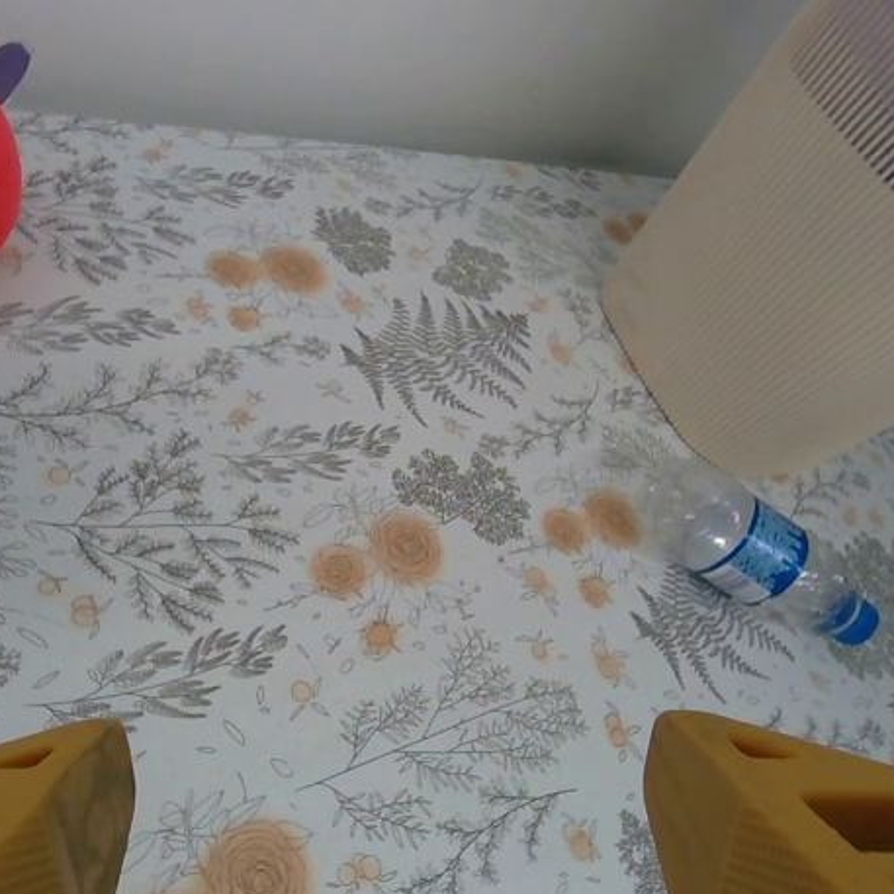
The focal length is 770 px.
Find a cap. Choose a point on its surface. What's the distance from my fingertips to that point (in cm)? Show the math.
Where the fingertips would meet: pixel (388, 754), depth ≈ 9.3 cm
Cap: pixel (857, 619), depth ≈ 45.5 cm
Ahead = object depth - fingertip depth = 45.5 - 9.3 = 36.2 cm
Right of the fingertips ≈ 28.7 cm
Down from the fingertips ≈ 5.5 cm
Straight-line distance = √(ahead² + right² + down²) = √(36.2² + 28.7² + 5.5²) = 46.5 cm
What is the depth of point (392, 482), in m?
0.425
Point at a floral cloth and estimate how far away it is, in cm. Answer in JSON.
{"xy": [249, 468], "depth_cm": 39.6}
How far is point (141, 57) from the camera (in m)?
0.510
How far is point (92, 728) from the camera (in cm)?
8.7
